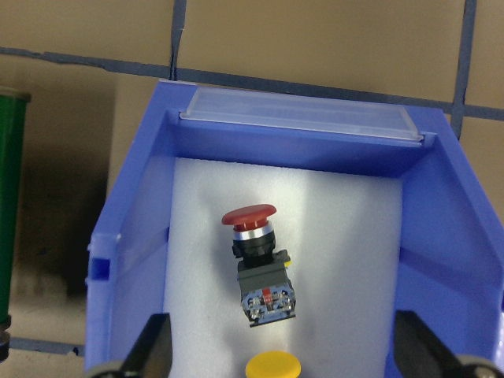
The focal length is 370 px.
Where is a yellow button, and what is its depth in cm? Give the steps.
Position in the image: (276, 364)
Edges: (247, 364), (300, 364)
Size in the image = 300 − 247 = 53 px
Real size ≈ 3.7 cm
Depth = focal length × real size ÷ size in the image = 370 × 3.7 ÷ 53 = 25.8 cm
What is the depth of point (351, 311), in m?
0.278
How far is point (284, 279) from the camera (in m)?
0.245
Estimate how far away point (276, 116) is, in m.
0.242
